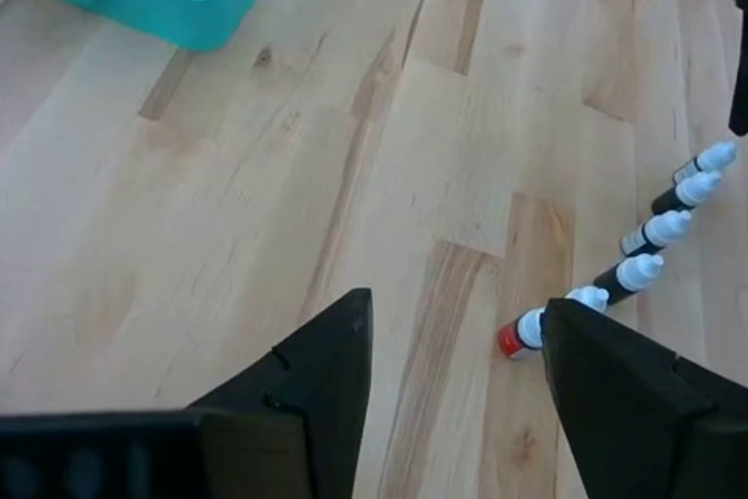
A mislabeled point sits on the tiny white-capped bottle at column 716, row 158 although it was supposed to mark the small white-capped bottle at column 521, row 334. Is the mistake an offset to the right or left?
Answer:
right
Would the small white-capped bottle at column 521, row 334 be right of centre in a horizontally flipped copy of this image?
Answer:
no
